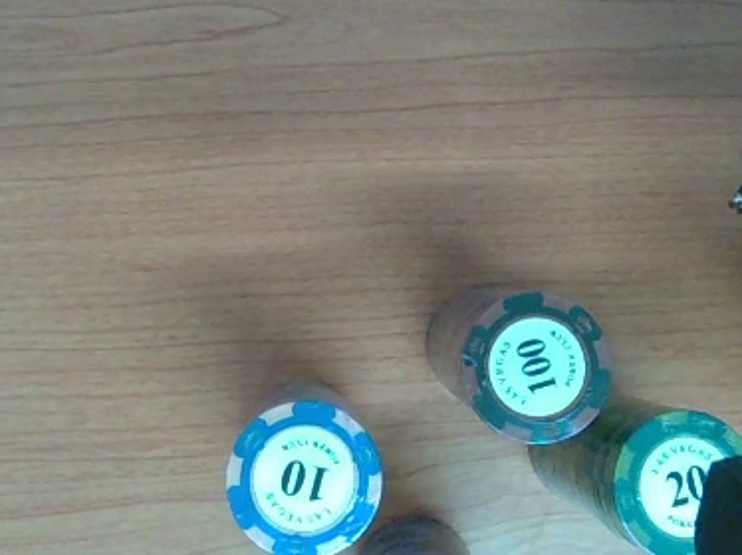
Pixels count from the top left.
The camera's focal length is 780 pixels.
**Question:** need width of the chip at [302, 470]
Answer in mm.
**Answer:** Somewhere near 40 mm.

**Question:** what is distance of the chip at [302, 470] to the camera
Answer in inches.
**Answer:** The depth is 7.7 in.

